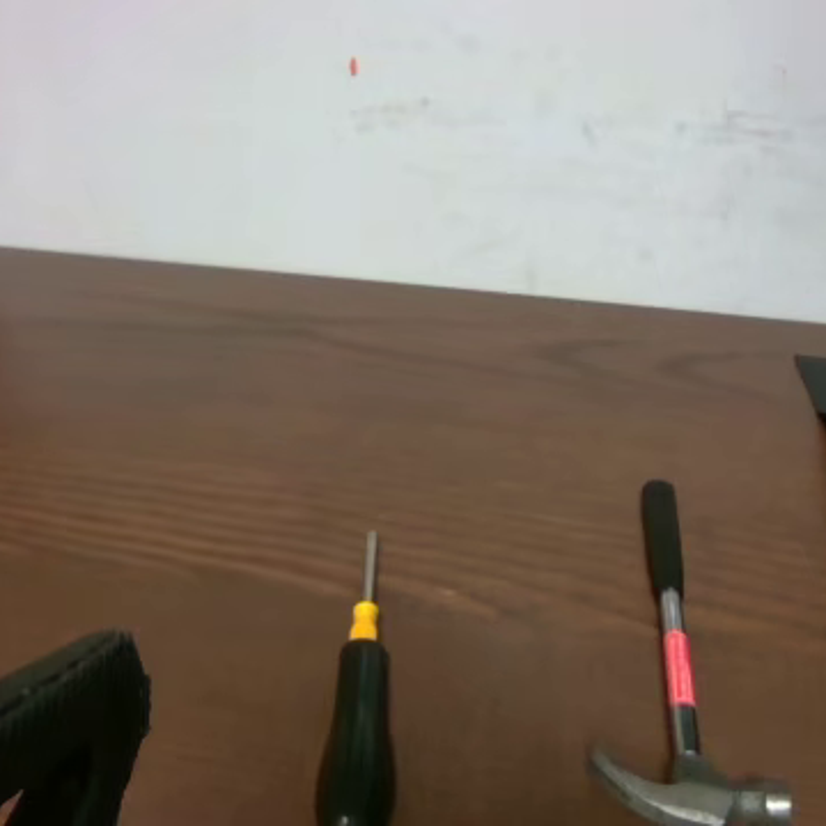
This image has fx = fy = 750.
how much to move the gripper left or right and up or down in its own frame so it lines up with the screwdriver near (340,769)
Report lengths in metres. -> left 0.055m / down 0.137m
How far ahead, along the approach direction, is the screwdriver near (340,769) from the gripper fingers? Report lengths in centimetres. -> 9.5cm
